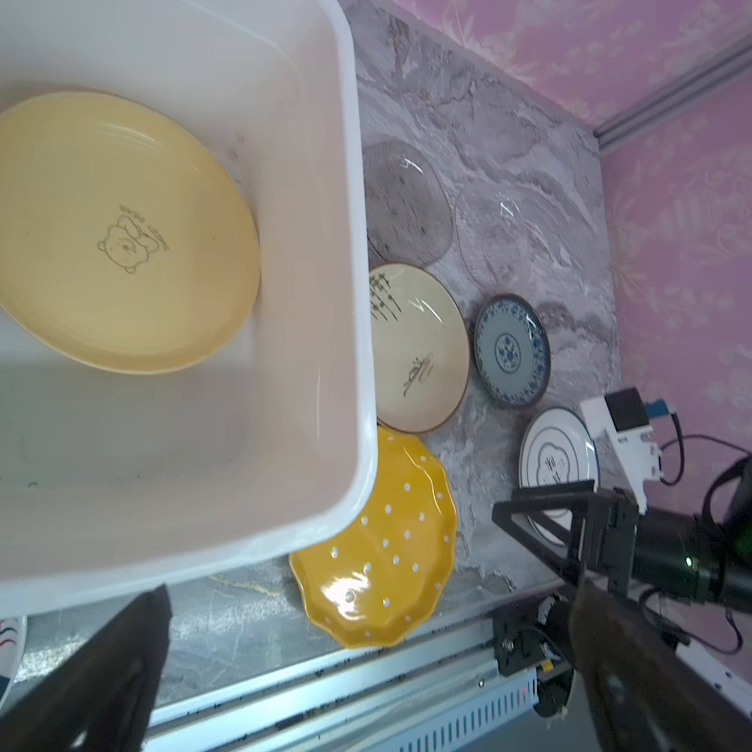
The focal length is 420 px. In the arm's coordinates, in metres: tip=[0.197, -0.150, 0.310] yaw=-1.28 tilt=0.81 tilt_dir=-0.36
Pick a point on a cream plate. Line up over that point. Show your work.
Cream plate: pixel (419, 333)
Going straight down, the gripper lands at: (167, 486)
Error right in the image ≈ 0.265 m
Error up in the image ≈ 0.152 m
Image right, in the arm's axes = (cos(yaw), sin(yaw)) = (cos(-1.28), sin(-1.28)) = (0.287, -0.958)
Image up, in the arm's axes = (-sin(yaw), cos(yaw)) = (0.958, 0.287)
Move = error right · image right + error up · image up = 0.265 · (0.287, -0.958) + 0.152 · (0.958, 0.287) = (0.222, -0.210) m
Target = tip + move = (0.197, -0.150) + (0.222, -0.210) = (0.419, -0.360) m
Distance to move = √(0.222² + (-0.210)²) = 0.306 m
Lined up before the move (within 0.02 m)? 0.306 ≥ 0.02, so no
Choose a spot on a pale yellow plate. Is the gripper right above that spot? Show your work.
Pale yellow plate: pixel (109, 236)
Going straight down, the gripper lands at: (167, 486)
Error right in the image ≈ -0.054 m
Error up in the image ≈ 0.178 m
Image right, in the arm's axes = (cos(yaw), sin(yaw)) = (cos(-1.28), sin(-1.28)) = (0.287, -0.958)
Image up, in the arm's axes = (-sin(yaw), cos(yaw)) = (0.958, 0.287)
Move = error right · image right + error up · image up = -0.054 · (0.287, -0.958) + 0.178 · (0.958, 0.287) = (0.155, 0.103) m
Target = tip + move = (0.197, -0.150) + (0.155, 0.103) = (0.352, -0.047) m
Distance to move = √(0.155² + 0.103²) = 0.186 m
Lined up (within 0.02 m)? 0.186 ≥ 0.02, so no
